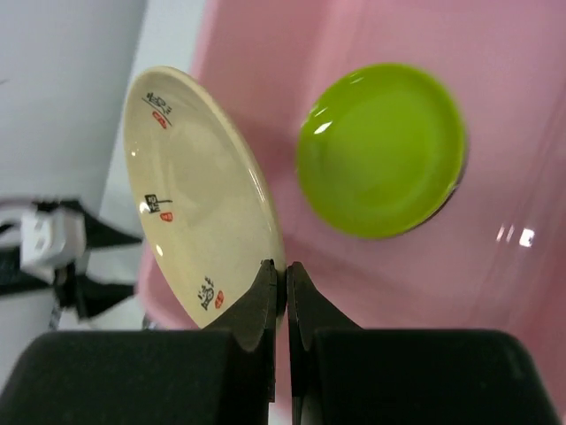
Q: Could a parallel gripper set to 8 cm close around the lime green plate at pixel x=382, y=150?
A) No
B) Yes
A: A
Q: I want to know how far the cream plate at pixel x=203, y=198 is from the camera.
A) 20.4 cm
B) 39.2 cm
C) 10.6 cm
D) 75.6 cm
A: A
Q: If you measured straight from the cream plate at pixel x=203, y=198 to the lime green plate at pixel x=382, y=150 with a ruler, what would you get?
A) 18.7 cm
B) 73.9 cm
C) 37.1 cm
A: A
